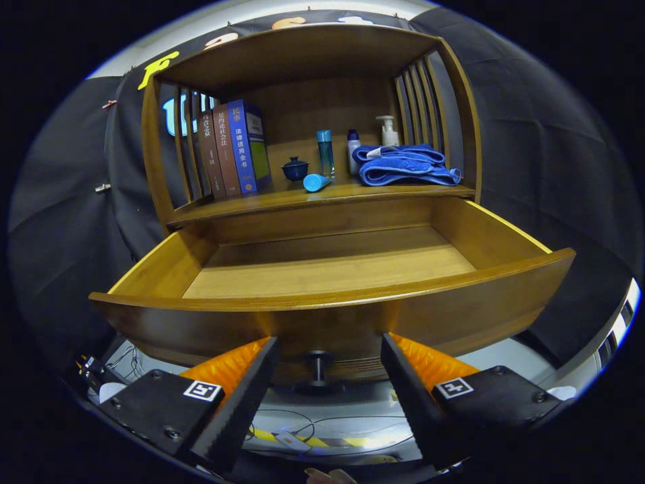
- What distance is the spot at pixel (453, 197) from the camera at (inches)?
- Measured from the camera, the spot at pixel (453, 197) is 13.4 inches away.
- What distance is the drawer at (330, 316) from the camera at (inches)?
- Measured from the camera, the drawer at (330, 316) is 4.9 inches away.
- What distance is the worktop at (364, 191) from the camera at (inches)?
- Measured from the camera, the worktop at (364, 191) is 13.2 inches away.
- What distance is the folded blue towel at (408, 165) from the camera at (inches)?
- Measured from the camera, the folded blue towel at (408, 165) is 13.2 inches away.
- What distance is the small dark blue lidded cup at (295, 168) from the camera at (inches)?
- Measured from the camera, the small dark blue lidded cup at (295, 168) is 20.8 inches away.
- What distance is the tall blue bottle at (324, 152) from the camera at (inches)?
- Measured from the camera, the tall blue bottle at (324, 152) is 20.6 inches away.
